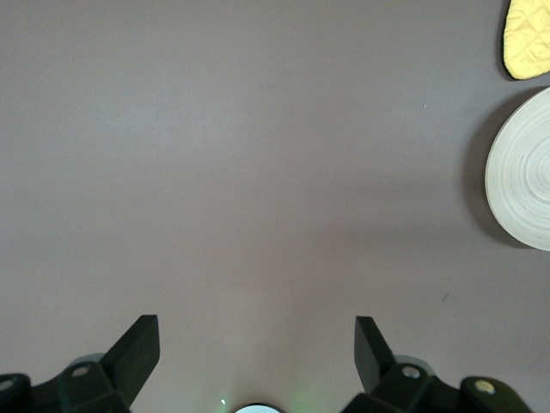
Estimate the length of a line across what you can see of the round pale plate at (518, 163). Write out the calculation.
Physical span ≈ 23.2 cm
Opposite edges: (517, 109), (517, 238)
Span in pixels = 238 - 109 = 129 px
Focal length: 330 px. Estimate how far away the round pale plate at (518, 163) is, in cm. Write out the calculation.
Depth = focal length * physical span / span in pixels = 330 * 23.2 / 129 = 59.3 cm
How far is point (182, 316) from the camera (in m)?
0.684
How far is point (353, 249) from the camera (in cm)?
64.9
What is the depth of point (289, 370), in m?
0.702
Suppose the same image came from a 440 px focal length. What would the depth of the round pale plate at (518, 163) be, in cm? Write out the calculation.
Depth = focal length * physical span / span in pixels = 440 * 23.2 / 129 = 79.1 cm
